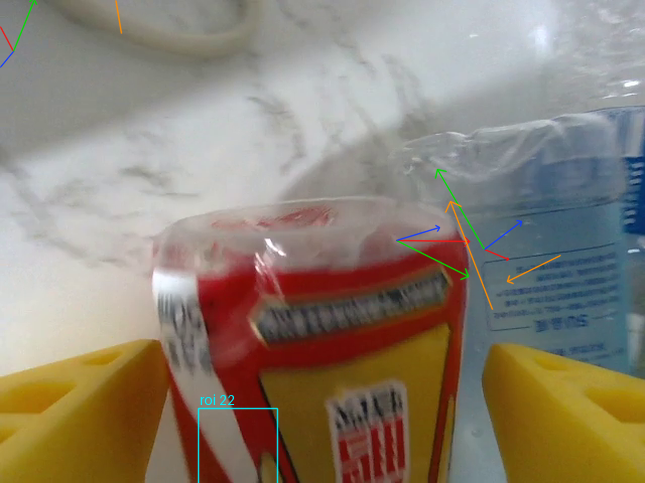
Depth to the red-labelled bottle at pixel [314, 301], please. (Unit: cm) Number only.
6.1
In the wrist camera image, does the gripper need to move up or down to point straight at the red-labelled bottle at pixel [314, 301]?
up
